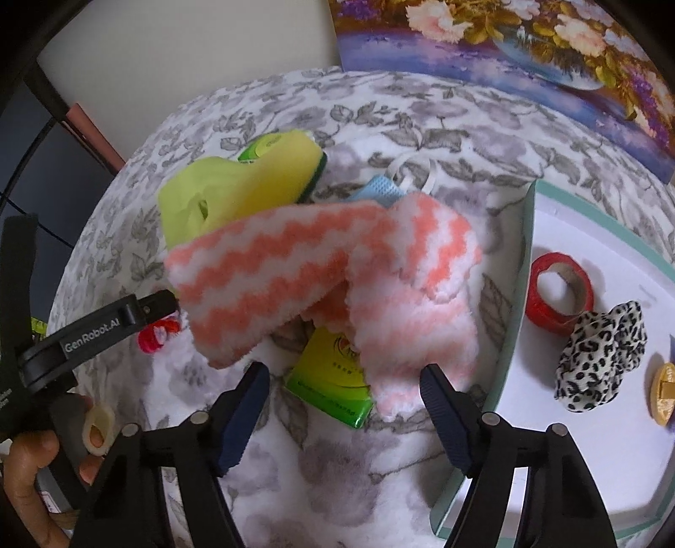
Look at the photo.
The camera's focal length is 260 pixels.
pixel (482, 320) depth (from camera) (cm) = 14
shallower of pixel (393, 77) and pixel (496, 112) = pixel (496, 112)
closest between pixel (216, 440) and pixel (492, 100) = pixel (216, 440)
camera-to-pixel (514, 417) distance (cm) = 12
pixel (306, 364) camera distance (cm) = 13
